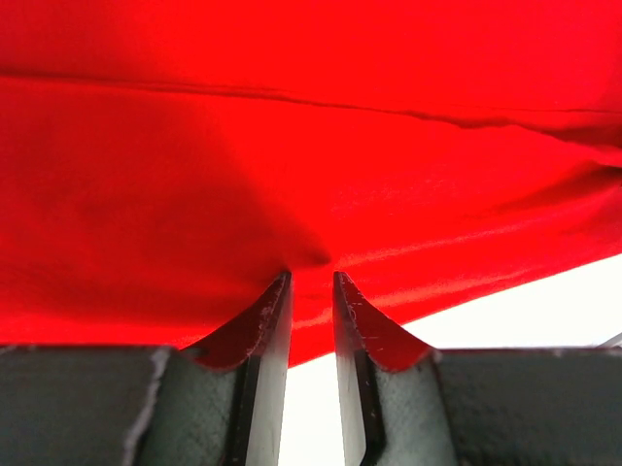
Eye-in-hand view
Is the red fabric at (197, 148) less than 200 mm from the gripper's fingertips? yep
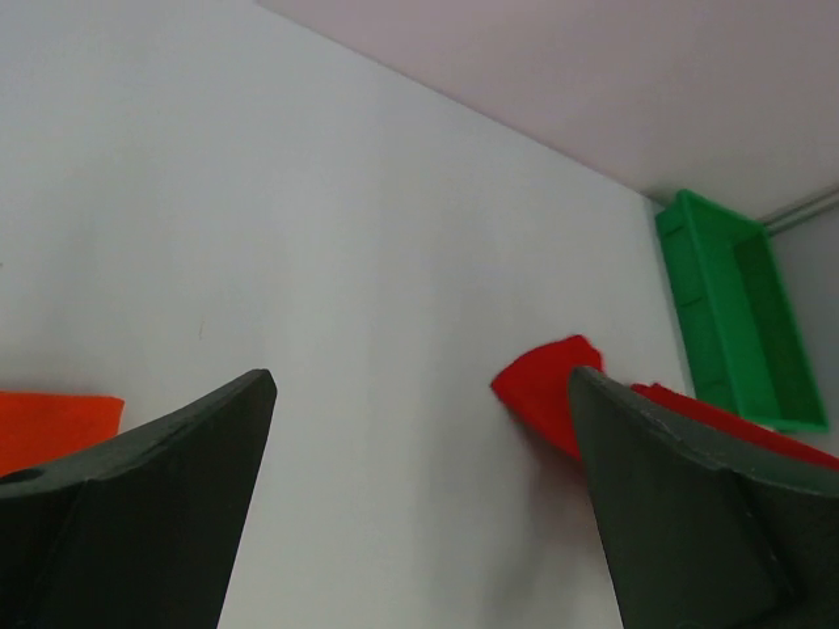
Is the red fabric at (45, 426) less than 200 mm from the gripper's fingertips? nope
